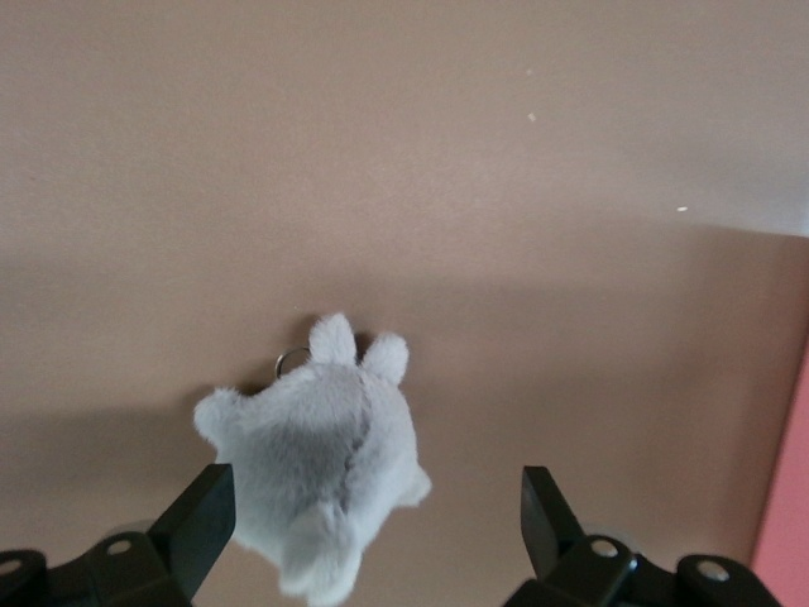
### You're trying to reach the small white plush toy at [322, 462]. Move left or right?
Pretty sure it's left.

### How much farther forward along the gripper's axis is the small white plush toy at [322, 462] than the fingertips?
Around 3.3 cm forward.

